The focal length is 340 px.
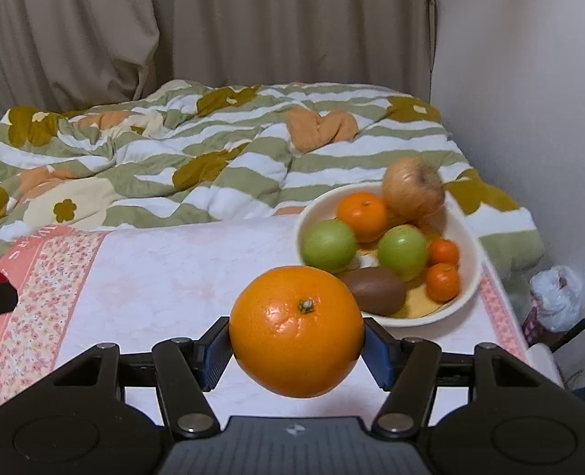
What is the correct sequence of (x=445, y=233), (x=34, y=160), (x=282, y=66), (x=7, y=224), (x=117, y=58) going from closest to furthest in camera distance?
(x=445, y=233) < (x=7, y=224) < (x=34, y=160) < (x=117, y=58) < (x=282, y=66)

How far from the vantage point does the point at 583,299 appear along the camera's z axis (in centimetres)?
55.6

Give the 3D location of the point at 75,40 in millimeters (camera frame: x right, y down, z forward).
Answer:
(-876, -799, 1006)

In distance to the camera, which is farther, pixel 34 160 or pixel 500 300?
pixel 34 160

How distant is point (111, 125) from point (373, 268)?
1.058 m

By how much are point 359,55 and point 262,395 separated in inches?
56.45

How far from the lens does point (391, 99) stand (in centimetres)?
108.1

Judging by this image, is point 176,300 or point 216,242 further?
point 216,242

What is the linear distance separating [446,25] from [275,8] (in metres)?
0.664

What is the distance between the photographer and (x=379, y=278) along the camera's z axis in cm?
28.6

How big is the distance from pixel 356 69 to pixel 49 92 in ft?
4.584

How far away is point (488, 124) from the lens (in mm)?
910

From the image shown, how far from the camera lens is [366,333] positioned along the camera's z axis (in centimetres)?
12.3

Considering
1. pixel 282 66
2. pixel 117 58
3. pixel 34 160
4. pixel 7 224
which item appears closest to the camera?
pixel 7 224

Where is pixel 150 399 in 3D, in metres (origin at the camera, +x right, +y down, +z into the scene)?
(-0.125, 0.142, 0.257)

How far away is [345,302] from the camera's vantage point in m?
0.123

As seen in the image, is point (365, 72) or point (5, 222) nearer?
point (5, 222)

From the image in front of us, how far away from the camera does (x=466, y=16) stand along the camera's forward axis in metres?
0.858

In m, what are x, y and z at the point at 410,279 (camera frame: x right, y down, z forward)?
(0.121, 0.043, 0.335)

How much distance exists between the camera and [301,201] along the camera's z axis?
0.731 m

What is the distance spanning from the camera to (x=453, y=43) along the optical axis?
3.234 feet

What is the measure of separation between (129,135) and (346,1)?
96.8 cm

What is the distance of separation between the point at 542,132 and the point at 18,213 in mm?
1400
